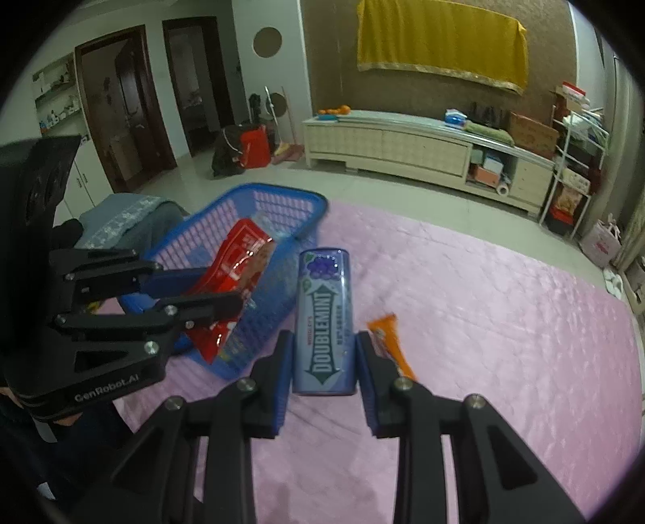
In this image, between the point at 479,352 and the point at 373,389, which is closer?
the point at 373,389

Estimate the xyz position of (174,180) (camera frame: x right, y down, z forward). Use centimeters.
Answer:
(-140.5, -88.2, 189.5)

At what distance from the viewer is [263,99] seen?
1621mm

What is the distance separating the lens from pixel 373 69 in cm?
120.7

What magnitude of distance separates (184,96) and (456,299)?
4.11 meters

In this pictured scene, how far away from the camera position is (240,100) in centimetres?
232.8

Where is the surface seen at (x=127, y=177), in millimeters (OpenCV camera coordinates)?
(-2564, -1262, 2281)

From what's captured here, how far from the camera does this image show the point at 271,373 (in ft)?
0.27

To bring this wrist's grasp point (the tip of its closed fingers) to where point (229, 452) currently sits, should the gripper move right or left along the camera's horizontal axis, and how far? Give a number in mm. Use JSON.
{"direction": "left", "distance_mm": 24}

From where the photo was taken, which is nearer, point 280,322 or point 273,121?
point 280,322

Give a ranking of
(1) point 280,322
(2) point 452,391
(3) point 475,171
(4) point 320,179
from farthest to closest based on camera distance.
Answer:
(4) point 320,179 → (3) point 475,171 → (1) point 280,322 → (2) point 452,391

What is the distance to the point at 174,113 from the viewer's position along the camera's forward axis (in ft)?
6.01

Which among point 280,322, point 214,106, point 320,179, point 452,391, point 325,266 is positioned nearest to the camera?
point 325,266

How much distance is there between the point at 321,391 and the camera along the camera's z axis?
0.317 ft

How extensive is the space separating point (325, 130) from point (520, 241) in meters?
1.33

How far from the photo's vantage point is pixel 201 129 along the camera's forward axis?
294.4 cm

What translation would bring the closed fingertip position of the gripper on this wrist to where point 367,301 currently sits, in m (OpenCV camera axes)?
(0.058, 0.001, 0.203)

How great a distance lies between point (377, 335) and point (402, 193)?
1.24 m

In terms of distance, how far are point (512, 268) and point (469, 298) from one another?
132 mm

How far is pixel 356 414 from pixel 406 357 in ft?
0.29

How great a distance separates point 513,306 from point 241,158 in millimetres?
1913

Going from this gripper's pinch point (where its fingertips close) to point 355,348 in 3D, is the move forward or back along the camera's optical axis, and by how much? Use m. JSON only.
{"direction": "back", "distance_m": 0.022}

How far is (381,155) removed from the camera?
4.492 ft

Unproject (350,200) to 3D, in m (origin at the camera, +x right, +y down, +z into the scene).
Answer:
(0.146, -0.406, 1.301)

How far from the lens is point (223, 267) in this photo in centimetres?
16.2

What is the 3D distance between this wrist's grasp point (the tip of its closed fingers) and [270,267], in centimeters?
12.1

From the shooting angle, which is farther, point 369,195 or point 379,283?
point 369,195
